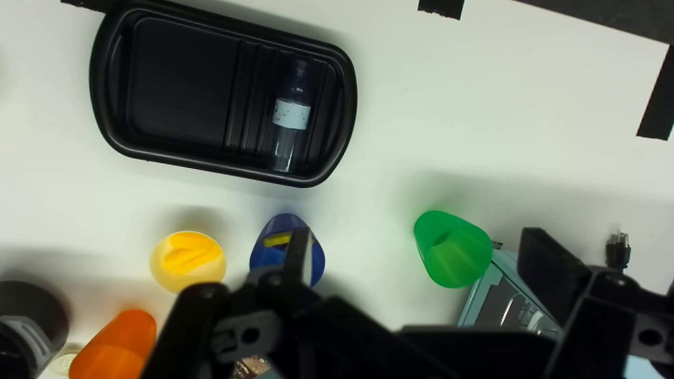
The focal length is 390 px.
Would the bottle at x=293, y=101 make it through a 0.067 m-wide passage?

yes

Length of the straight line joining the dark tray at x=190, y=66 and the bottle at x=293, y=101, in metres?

0.113 m

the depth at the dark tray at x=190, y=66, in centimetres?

39.7 cm

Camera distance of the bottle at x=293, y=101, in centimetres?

38.8 cm

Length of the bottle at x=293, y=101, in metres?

0.119 m

